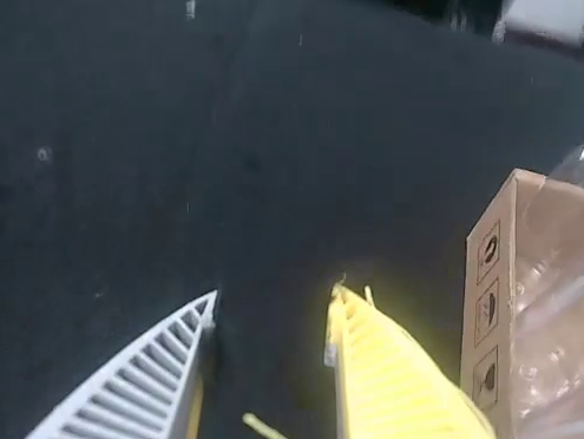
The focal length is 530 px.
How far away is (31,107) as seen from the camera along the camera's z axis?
15.38 inches

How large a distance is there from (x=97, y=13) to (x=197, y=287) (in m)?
0.318

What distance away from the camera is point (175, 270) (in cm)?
29.4

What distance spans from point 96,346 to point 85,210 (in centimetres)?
9.6

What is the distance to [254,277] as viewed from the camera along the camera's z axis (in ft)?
0.964

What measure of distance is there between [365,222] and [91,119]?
8.25 inches

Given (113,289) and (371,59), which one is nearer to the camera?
(113,289)

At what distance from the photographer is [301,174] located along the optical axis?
0.354m

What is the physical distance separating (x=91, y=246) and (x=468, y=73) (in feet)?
1.065

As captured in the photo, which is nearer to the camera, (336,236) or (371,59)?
(336,236)

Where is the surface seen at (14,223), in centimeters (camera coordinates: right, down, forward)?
(-16.2, 0.3, 31.4)

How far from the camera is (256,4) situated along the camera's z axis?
0.511 m

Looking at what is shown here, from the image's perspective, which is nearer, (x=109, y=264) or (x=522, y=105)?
(x=109, y=264)

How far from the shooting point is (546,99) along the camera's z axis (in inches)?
16.66

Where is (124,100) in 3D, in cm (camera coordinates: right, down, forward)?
(-12.5, -8.8, 40.3)

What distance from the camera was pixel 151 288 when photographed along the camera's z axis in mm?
284

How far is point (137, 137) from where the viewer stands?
374mm
